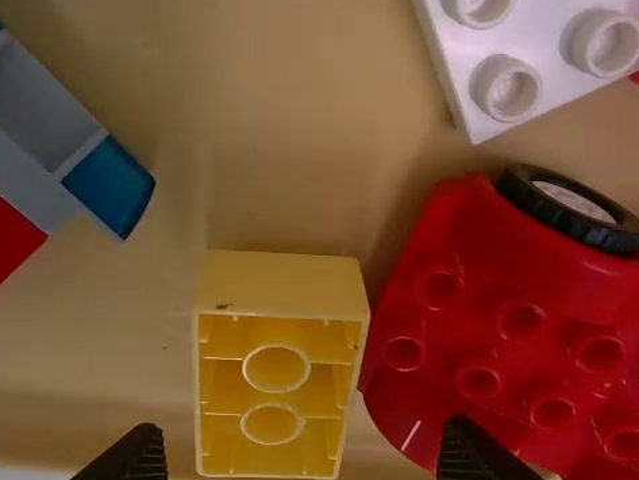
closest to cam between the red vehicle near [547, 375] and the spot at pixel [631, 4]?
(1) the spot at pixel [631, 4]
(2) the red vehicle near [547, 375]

(1) the spot at pixel [631, 4]

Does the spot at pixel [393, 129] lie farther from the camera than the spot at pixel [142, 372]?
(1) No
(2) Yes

(1) No

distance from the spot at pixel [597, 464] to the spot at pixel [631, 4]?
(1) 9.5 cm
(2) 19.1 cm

(1) 9.5 cm

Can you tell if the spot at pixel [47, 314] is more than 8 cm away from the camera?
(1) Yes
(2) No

(1) Yes

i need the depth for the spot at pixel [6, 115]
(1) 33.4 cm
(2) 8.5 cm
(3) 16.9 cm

(2) 8.5 cm

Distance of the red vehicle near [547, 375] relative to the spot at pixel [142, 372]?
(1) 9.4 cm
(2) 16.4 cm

(1) 9.4 cm

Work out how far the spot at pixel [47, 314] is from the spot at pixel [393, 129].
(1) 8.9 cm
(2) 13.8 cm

(1) 8.9 cm

